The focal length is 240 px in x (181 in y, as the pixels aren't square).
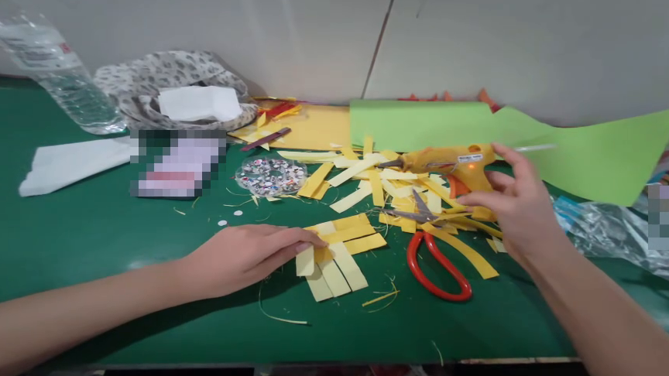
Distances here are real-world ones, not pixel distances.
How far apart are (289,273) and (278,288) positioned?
2.2cm

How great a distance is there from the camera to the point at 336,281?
0.246 m

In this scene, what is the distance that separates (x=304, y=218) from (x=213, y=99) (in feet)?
1.103

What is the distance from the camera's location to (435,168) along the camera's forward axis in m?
0.238

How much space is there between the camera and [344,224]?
0.992 ft

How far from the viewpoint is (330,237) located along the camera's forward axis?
0.946 ft

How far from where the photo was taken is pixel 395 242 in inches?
11.52

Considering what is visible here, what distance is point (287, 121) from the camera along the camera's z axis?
1.582 feet

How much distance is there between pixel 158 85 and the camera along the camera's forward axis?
42.4 centimetres

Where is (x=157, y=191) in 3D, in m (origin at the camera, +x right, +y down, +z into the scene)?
(-0.229, 0.007, 0.309)

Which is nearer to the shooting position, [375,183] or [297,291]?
[297,291]

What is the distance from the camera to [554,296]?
0.187m

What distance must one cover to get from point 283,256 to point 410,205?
7.73 inches

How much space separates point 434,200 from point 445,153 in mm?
140

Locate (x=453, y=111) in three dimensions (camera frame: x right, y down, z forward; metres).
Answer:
(0.253, -0.214, 0.525)

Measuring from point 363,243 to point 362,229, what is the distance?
0.025 m

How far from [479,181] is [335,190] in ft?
0.582

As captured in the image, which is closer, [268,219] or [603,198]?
[268,219]

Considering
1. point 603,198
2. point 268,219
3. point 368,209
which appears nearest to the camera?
point 268,219

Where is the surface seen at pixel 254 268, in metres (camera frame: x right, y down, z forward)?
(-0.070, 0.093, 0.209)

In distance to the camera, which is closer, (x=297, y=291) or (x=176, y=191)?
(x=297, y=291)

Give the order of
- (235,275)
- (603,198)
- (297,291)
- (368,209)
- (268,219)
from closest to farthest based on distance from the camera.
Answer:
1. (235,275)
2. (297,291)
3. (268,219)
4. (368,209)
5. (603,198)

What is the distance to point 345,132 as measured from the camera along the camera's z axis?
0.474m
